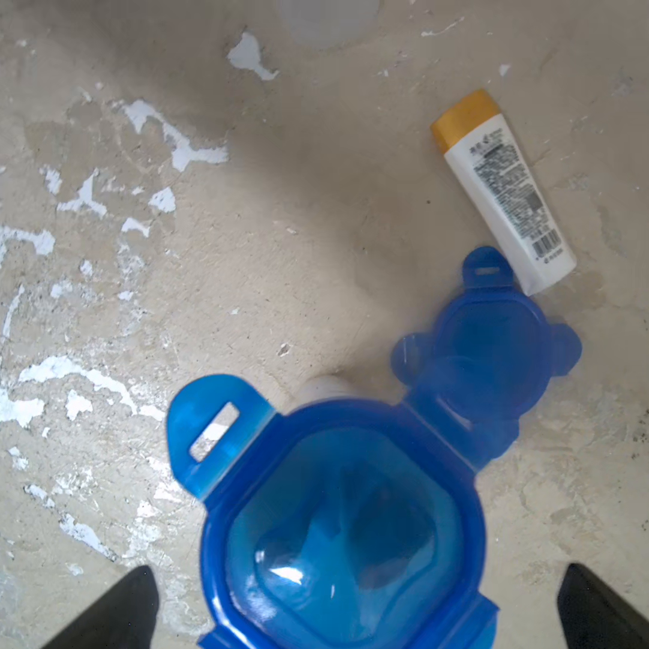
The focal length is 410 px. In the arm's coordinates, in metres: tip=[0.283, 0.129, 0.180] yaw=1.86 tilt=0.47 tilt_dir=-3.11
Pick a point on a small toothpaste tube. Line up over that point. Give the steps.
Small toothpaste tube: pixel (472, 133)
Spot straight below the gripper: (346, 538)
Error right in the image ≈ 0.087 m
Error up in the image ≈ 0.174 m
Image right, in the arm's axes = (cos(yaw), sin(yaw)) = (cos(1.86), sin(1.86)) = (-0.285, 0.958)
Image up, in the arm's axes = (-sin(yaw), cos(yaw)) = (-0.958, -0.285)
Move = error right · image right + error up · image up = 0.087 · (-0.285, 0.958) + 0.174 · (-0.958, -0.285) = (-0.191, 0.034) m
Goal = tip + move = (0.283, 0.129) + (-0.191, 0.034) = (0.092, 0.163) m
Distance to move = √((-0.191)² + 0.034²) = 0.194 m
Already lined up (within 0.02 m)? 0.194 ≥ 0.02, so no
